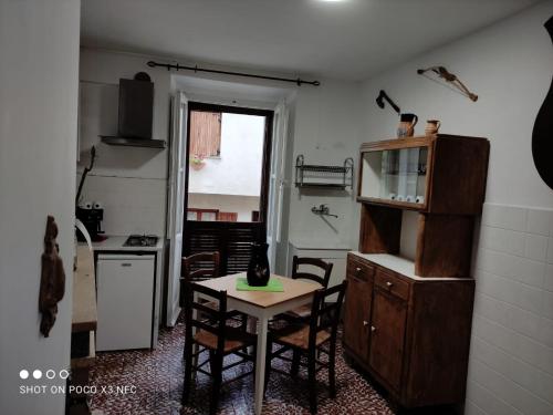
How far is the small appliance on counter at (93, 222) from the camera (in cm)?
336.3
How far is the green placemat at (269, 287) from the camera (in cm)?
273.0
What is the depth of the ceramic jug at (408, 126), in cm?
278.7
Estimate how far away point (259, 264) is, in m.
2.75
